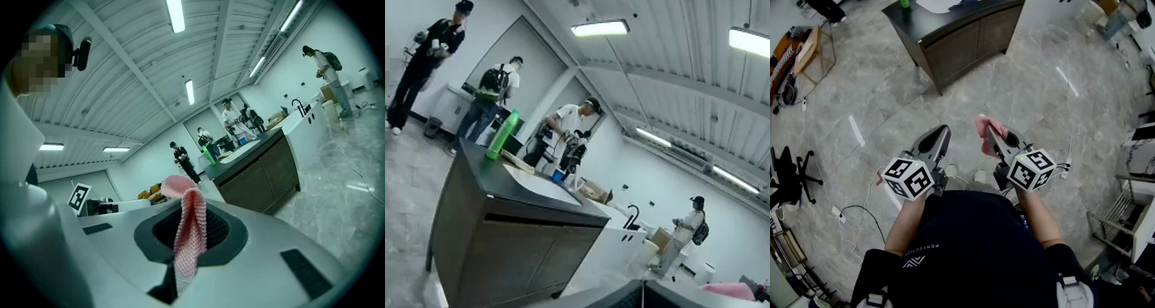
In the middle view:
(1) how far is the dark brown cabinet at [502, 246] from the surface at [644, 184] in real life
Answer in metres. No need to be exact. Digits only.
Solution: 4.6
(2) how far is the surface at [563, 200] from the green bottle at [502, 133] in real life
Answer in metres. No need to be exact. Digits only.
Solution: 0.4
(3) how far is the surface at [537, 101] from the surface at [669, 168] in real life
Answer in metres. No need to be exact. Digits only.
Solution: 3.8
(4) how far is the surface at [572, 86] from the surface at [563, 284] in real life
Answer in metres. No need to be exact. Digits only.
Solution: 4.3
